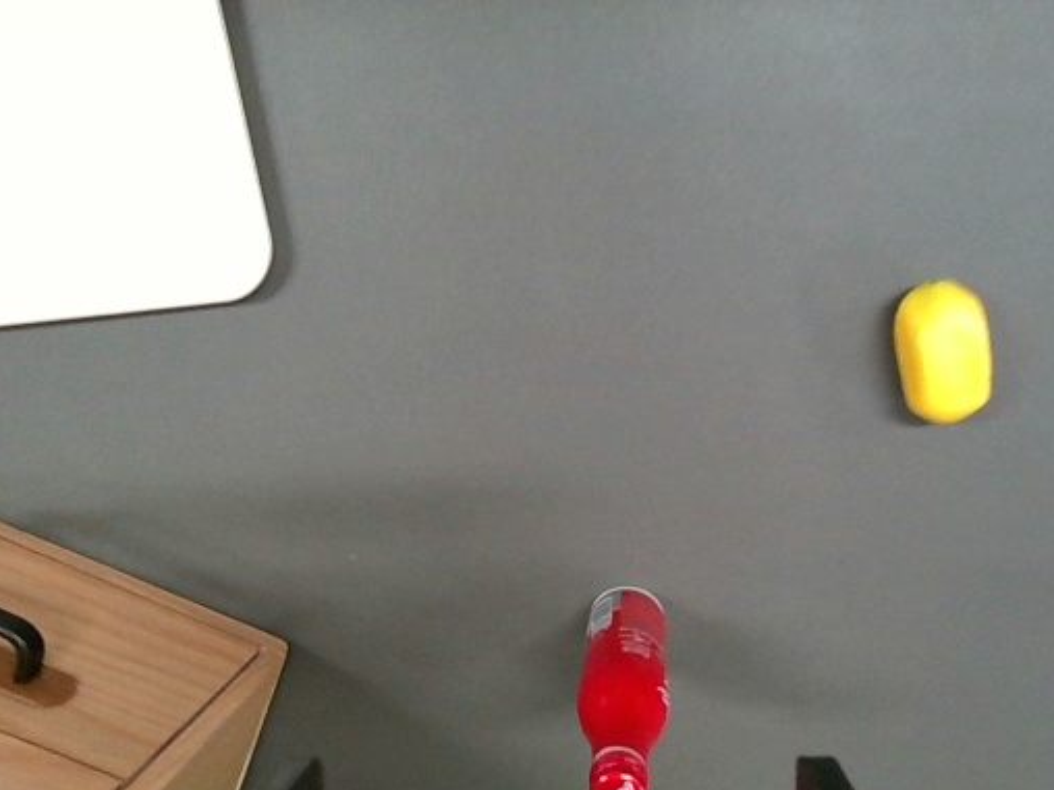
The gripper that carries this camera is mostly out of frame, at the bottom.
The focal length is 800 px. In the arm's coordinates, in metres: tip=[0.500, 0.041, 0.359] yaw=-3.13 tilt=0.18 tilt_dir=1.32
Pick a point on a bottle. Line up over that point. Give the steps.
Bottle: pixel (625, 689)
Where the gripper would land: (613, 413)
Offset right in the picture: about 0.009 m
Offset up in the picture: about -0.125 m
Picture right, in the arm's axes = (cos(yaw), sin(yaw)) = (cos(-3.13), sin(-3.13)) = (-1.000, -0.012)
Picture up, in the arm's axes = (-sin(yaw), cos(yaw)) = (0.012, -1.000)
Move = offset right * picture right + offset up * picture up = 0.009 * (-1.000, -0.012) + (-0.125) * (0.012, -1.000) = (-0.010, 0.125) m
Target = tip + move = (0.500, 0.041) + (-0.010, 0.125) = (0.490, 0.166) m
Distance to move = sqrt((-0.010)^2 + 0.125^2) = 0.125 m
Lined up already (within 0.02 m)? 0.125 >= 0.02, so no
